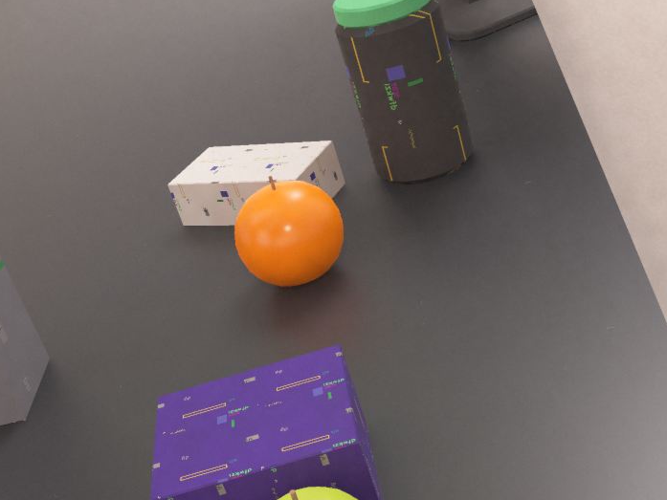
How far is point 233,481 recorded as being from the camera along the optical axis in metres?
0.52

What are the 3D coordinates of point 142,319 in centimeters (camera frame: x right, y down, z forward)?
(-13.8, 5.0, 79.5)

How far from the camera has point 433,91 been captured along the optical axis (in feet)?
2.70

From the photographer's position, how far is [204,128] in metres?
1.11

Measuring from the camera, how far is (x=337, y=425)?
0.53m

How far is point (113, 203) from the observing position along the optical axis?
1002 millimetres

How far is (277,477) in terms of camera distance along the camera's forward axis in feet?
1.71

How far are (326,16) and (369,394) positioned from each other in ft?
2.54

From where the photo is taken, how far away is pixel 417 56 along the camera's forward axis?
808 mm

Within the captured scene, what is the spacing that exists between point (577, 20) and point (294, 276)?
1.802ft

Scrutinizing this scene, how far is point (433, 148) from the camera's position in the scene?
2.761 feet

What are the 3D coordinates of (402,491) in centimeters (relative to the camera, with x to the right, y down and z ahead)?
(3.5, 12.3, 56.0)

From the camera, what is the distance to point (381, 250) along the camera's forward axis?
78.5 centimetres

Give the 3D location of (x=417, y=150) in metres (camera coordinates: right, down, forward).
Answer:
(0.064, -0.076, 0.841)

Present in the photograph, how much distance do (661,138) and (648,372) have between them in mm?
398

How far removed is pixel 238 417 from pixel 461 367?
0.15m
